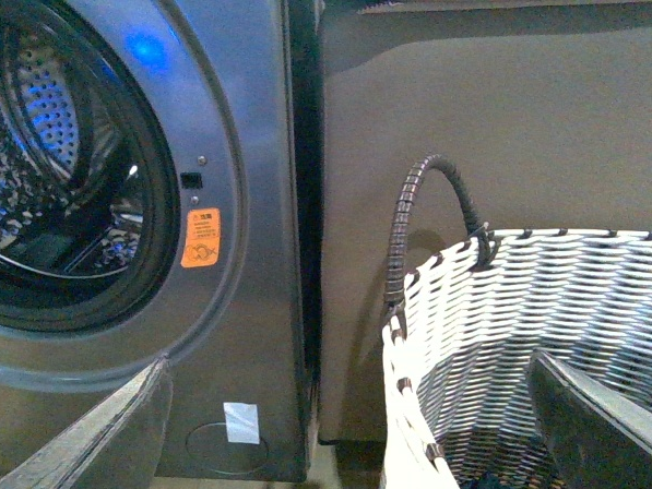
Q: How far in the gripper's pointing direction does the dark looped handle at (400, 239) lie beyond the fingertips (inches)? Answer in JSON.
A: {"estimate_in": 6.6}
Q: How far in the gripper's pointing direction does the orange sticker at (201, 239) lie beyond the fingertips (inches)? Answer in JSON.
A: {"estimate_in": 11.8}
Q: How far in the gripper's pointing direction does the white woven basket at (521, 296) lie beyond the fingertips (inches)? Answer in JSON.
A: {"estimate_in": 10.2}
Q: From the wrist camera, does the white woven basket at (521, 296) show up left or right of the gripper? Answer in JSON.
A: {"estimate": "right"}
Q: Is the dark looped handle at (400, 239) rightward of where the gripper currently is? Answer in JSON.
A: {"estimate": true}
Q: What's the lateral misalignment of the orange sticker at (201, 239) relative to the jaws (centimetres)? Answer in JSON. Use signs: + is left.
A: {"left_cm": 10.7}
